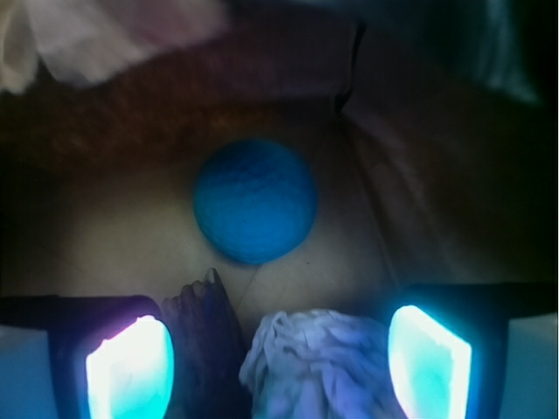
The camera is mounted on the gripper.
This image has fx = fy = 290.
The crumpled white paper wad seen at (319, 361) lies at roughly 74 mm from the camera.
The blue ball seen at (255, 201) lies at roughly 96 mm from the camera.
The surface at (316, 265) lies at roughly 116 mm from the camera.
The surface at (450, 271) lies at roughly 106 mm from the camera.
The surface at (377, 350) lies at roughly 79 mm from the camera.
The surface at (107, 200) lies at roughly 119 mm from the camera.
